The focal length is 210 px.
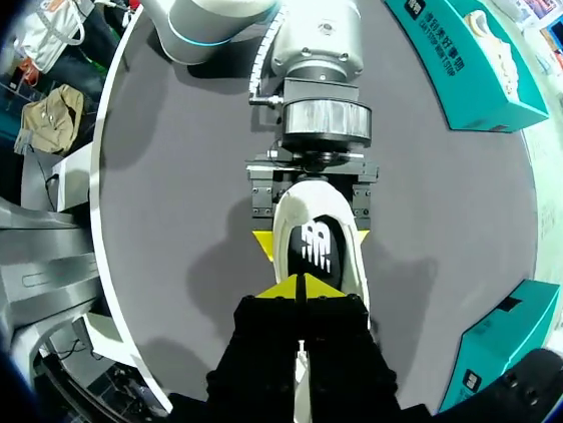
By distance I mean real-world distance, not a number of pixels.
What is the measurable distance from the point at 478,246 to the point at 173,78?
609 millimetres

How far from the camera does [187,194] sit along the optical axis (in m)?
0.266

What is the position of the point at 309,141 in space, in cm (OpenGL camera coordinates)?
(1.8, 4.6, -13.4)

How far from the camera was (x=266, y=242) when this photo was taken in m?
0.209

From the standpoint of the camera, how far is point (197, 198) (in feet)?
0.871

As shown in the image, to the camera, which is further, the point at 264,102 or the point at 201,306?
the point at 201,306

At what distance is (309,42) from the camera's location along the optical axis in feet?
0.460

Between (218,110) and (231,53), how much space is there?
113mm

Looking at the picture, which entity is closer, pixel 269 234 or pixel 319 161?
pixel 319 161

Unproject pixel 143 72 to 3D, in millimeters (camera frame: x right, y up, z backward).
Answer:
(-270, 252, -274)

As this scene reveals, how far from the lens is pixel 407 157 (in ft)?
0.857

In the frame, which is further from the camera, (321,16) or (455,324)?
(455,324)

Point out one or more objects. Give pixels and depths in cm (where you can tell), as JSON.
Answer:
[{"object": "insole", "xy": [317, 250], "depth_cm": 21.3}, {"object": "shoe", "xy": [289, 209]}]

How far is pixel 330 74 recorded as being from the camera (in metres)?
0.155

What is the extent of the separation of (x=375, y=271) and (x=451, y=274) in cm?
15.3

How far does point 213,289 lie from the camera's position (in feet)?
0.863

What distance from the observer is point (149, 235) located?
10.50 inches

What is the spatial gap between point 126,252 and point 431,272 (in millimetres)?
474
